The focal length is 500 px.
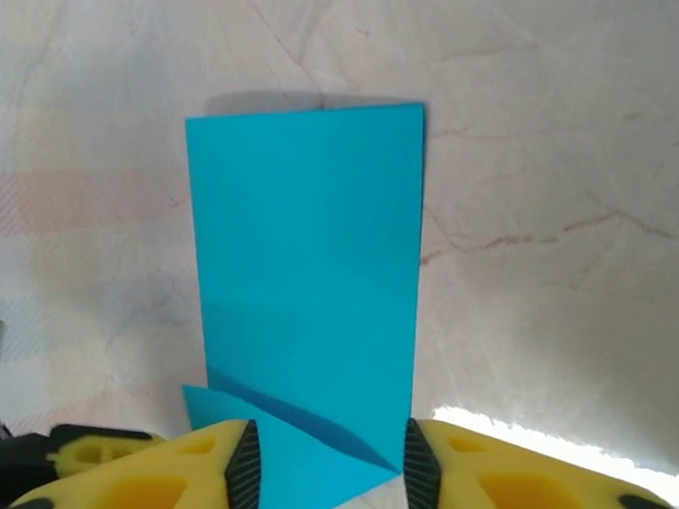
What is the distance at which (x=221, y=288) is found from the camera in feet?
0.629

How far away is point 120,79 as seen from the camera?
233 mm

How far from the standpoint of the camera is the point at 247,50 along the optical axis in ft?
0.537

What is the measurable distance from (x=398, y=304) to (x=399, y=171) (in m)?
0.035

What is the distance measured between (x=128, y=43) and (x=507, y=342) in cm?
20.8

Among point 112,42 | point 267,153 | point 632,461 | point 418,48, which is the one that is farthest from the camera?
point 112,42

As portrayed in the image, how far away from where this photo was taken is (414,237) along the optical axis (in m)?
0.127

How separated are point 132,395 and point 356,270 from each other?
199mm

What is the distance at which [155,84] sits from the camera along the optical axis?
21.1 cm

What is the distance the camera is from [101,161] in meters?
0.264

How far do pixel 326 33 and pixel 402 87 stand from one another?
3.2 centimetres

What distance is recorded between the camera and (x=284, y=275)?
164mm

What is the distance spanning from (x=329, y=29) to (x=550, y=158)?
0.236ft

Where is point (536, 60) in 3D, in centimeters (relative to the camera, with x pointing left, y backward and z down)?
(-3.9, -10.0, -3.9)

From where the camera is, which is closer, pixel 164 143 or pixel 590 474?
pixel 590 474

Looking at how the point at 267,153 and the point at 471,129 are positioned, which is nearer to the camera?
the point at 471,129

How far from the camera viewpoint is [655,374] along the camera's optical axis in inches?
3.67

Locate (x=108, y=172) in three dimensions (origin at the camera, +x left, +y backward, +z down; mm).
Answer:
(122, -259, -43)

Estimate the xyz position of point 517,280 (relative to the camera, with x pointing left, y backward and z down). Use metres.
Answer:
(-0.039, -0.109, 0.006)

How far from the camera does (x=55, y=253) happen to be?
34.7 centimetres

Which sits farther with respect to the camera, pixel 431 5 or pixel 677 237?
pixel 431 5

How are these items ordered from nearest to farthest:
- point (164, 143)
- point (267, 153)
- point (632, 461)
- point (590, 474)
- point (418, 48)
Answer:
point (590, 474) < point (632, 461) < point (418, 48) < point (267, 153) < point (164, 143)
